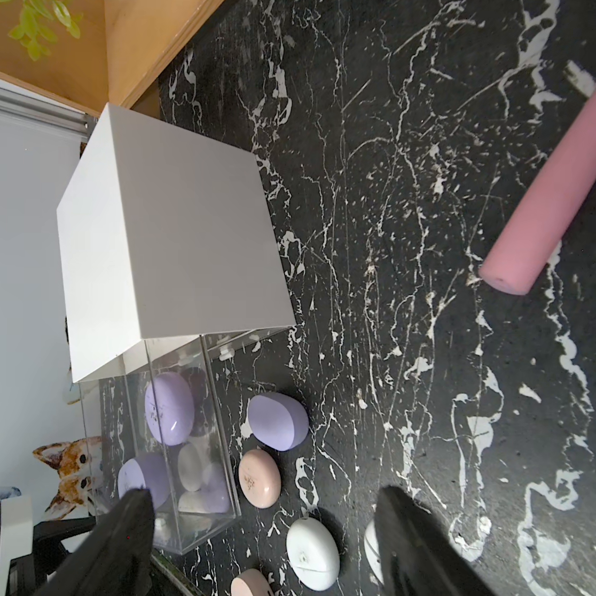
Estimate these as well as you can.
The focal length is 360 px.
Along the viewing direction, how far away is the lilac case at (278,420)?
about 30.9 cm
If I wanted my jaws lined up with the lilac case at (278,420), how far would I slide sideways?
right: 1.0 cm
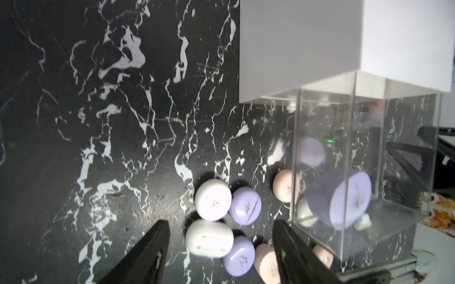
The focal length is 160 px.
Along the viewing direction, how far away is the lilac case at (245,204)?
about 22.1 cm
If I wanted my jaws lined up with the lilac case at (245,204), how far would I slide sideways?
right: 3.2 cm
